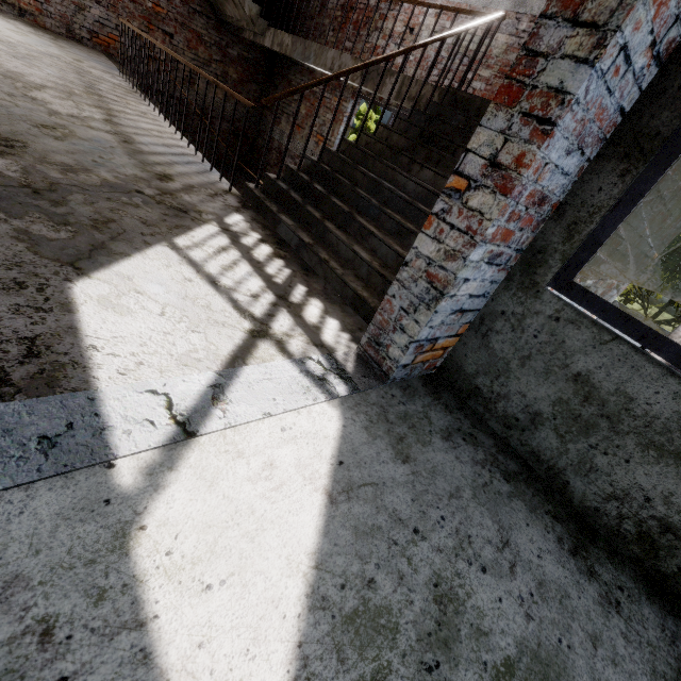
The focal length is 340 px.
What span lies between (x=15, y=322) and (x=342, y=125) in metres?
8.34

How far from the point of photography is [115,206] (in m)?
2.30

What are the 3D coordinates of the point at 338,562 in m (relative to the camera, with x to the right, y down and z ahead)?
(-0.01, 0.71, 1.09)

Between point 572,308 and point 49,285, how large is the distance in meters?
2.45

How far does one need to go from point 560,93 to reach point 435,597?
181 cm

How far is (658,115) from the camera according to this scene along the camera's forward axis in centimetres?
141

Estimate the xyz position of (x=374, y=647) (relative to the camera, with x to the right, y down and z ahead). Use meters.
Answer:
(0.09, 0.86, 0.95)

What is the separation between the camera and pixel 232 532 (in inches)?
40.8

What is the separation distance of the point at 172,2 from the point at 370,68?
6.05 m

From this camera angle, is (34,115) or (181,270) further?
(34,115)

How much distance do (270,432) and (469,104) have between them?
14.4ft

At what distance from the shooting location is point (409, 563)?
1.18 m

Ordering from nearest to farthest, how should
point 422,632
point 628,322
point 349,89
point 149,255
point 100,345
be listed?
point 422,632 → point 100,345 → point 628,322 → point 149,255 → point 349,89

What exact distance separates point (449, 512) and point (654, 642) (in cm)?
90

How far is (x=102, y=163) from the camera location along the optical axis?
279 centimetres

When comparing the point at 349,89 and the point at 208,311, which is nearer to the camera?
the point at 208,311

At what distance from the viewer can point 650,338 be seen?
4.91 feet

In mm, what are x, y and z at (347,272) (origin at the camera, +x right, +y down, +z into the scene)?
(54, -524, 2641)

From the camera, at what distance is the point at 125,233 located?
82.3 inches

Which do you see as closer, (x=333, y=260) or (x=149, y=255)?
(x=149, y=255)

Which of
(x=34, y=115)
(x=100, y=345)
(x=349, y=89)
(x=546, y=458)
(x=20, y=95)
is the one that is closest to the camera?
(x=100, y=345)

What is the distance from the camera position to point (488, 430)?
2006mm

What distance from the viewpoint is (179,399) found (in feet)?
4.32
